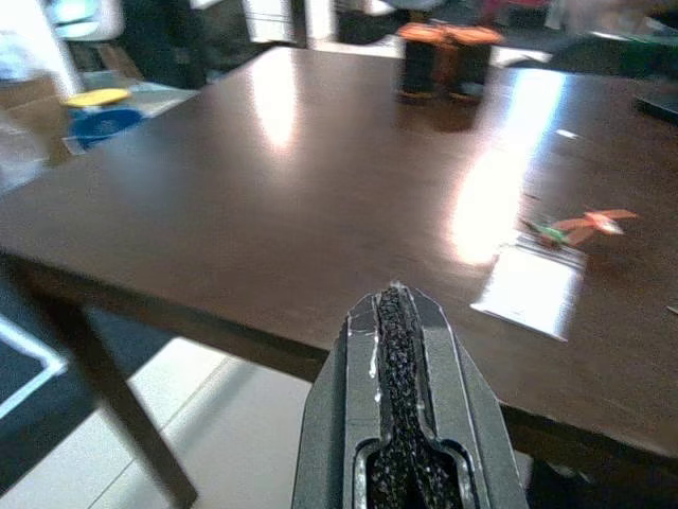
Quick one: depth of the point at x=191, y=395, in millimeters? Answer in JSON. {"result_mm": 1072}
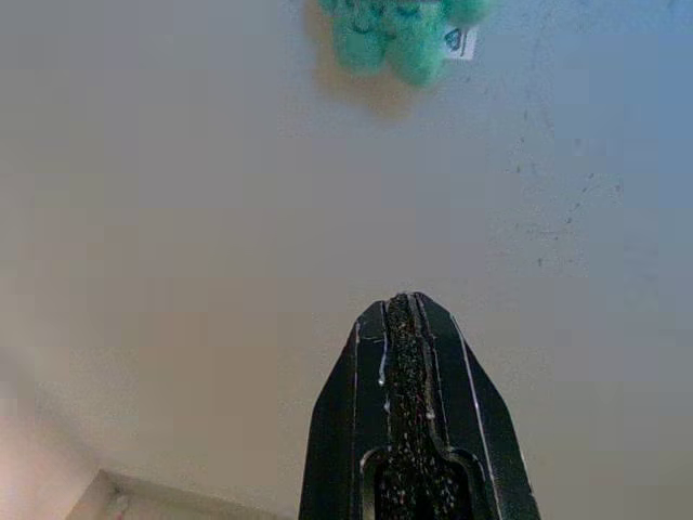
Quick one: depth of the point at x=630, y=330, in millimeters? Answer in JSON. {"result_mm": 302}
